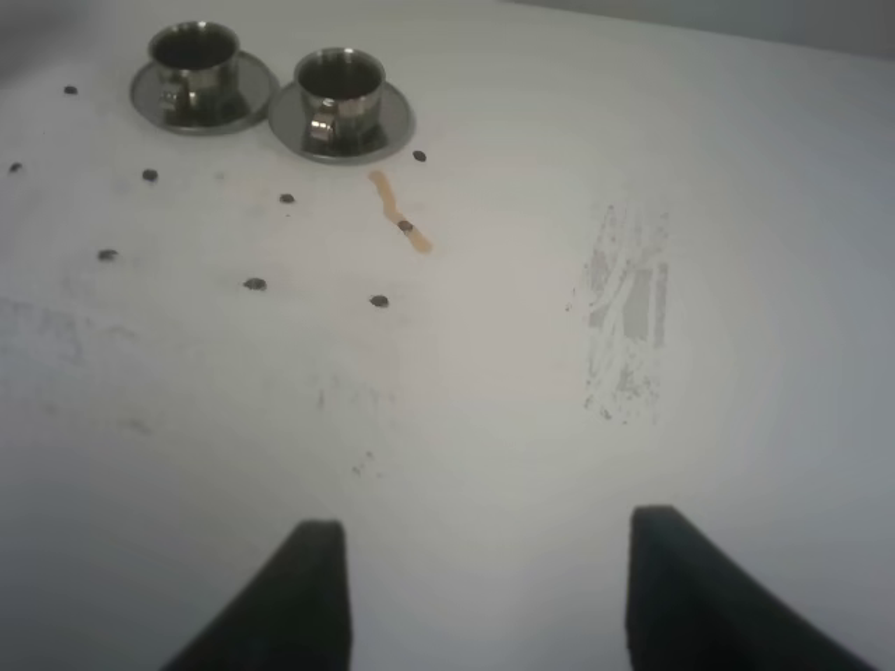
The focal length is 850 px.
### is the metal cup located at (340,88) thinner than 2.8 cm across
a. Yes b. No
b

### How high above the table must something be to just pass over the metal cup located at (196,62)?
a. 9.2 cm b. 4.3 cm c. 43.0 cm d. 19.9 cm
b

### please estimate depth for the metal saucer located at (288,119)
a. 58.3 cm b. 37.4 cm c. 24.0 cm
a

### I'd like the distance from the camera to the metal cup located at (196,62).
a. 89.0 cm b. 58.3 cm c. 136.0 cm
b

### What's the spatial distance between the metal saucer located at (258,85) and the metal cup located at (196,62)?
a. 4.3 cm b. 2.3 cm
a

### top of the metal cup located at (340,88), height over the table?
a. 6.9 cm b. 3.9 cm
b

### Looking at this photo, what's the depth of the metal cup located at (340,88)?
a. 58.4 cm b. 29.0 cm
a

